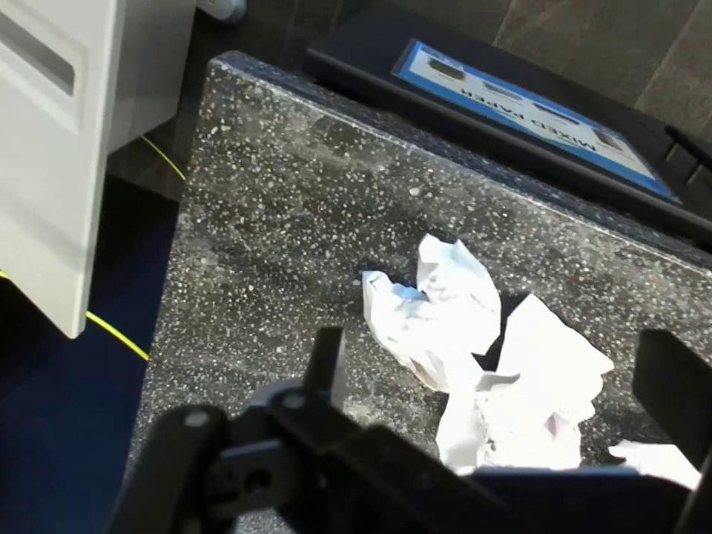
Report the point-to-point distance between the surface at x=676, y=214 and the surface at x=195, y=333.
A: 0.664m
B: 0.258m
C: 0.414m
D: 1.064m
C
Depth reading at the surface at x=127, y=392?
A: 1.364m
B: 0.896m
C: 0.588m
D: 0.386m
B
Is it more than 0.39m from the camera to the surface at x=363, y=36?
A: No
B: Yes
B
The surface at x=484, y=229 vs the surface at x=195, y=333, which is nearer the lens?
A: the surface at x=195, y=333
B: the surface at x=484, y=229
B
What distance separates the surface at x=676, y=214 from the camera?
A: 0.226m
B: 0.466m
B
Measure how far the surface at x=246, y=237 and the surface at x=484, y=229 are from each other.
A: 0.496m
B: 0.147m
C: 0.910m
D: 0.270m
B
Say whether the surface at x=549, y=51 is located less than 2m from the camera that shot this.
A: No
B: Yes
B
